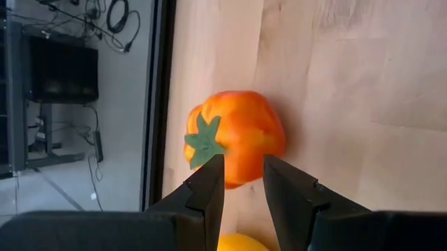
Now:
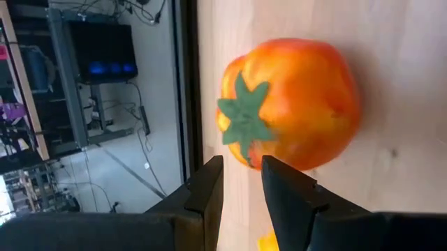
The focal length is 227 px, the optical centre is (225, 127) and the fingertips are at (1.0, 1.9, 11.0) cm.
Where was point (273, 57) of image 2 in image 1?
[221, 101]
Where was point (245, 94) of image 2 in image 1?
[204, 128]
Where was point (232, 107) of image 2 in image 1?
[195, 138]
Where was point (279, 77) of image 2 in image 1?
[226, 113]
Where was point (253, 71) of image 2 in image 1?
[208, 111]
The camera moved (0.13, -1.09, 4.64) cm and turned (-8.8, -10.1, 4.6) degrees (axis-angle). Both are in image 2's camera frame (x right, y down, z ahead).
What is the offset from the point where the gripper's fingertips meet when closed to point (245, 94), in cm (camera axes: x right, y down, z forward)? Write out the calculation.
In image 1: (204, 128)
Lens distortion: small
Corrected for the turn = (204, 128) rotated by (8.8, 10.1, -4.6) degrees = (243, 93)
Parallax in x = 243 - 245 = -2 px, too small to triangulate
Depth ≈ 11.6 cm
Right of the camera = (x - centre x) · depth / focal length = (245 - 225) · 11.6 / 227 = 1.0 cm
Down from the camera = (y - centre y) · depth / focal length = (94 - 127) · 11.6 / 227 = -1.7 cm
Offset = (right, down, depth) - fingertips = (1.0, -1.7, 11.6) - (1.0, 1.9, 11.0) = (0.0, -3.6, 0.6) cm
Between the fingers? no
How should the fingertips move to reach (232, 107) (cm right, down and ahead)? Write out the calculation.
In image 1: (195, 138)
Lens distortion: small
Corrected for the turn = (195, 138) rotated by (8.8, 10.1, -4.6) degrees = (235, 104)
Parallax in x = 235 - 232 = 3 px, too small to triangulate
Depth ≈ 12.2 cm
Right of the camera = (x - centre x) · depth / focal length = (232 - 225) · 12.2 / 227 = 0.4 cm
Down from the camera = (y - centre y) · depth / focal length = (107 - 127) · 12.2 / 227 = -1.1 cm
Offset = (right, down, depth) - fingertips = (0.4, -1.1, 12.2) - (1.0, 1.9, 11.0) = (-0.6, -3.0, 1.2) cm
Between the fingers? no
